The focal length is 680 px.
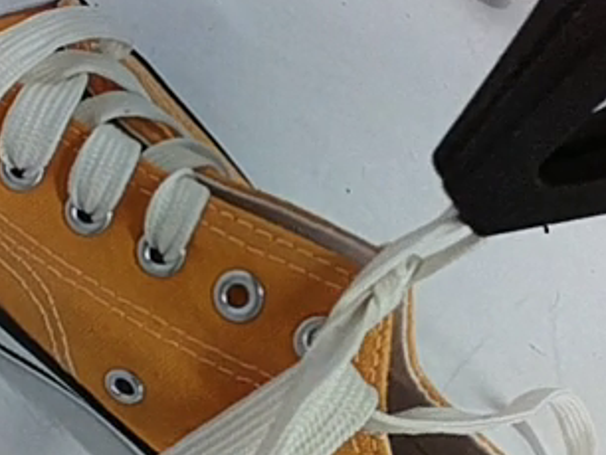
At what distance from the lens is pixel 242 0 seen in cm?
25.8

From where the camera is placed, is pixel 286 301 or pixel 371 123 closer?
pixel 286 301

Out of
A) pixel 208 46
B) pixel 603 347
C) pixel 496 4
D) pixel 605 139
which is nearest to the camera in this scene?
pixel 605 139

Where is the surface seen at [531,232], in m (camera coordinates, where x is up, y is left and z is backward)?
(-0.003, -0.104, -0.296)

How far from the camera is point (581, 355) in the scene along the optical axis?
0.919 ft

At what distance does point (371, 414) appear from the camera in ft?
0.385

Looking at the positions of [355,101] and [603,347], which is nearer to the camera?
[355,101]

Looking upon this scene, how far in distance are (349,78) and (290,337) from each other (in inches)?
6.68

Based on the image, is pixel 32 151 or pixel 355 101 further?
pixel 355 101

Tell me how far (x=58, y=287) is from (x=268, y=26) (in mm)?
167

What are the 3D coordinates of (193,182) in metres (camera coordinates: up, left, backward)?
(0.009, 0.021, -0.127)

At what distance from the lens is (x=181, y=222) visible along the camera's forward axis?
127mm

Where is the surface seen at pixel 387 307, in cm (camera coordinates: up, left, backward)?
(-1.4, -1.5, -11.7)

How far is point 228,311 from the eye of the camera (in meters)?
0.126

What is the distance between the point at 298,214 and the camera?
12.9 cm

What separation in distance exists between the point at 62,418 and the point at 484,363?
0.155 metres

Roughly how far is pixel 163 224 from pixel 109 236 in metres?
0.011

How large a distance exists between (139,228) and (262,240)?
0.080 feet

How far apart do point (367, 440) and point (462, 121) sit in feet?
0.198

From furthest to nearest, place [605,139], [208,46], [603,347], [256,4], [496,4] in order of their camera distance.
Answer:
[496,4], [603,347], [256,4], [208,46], [605,139]

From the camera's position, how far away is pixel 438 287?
0.806ft

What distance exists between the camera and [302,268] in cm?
12.5

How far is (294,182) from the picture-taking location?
0.229 metres
